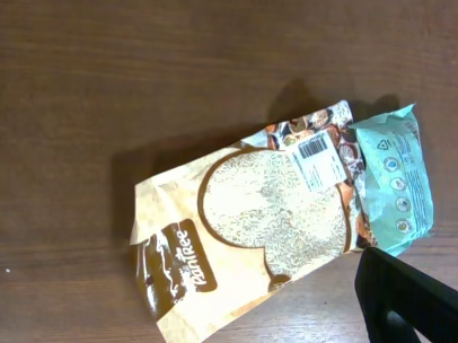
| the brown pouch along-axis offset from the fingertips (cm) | 19.2 |
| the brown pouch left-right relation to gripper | right |
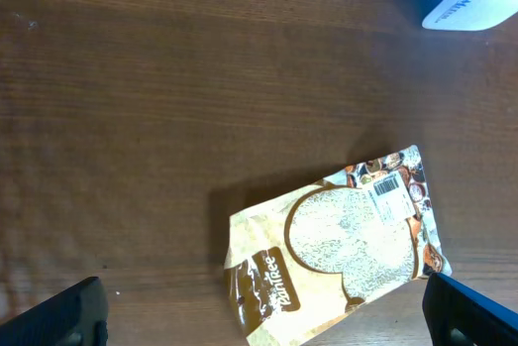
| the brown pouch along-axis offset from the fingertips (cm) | 19.5 |
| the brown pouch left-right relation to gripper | right |
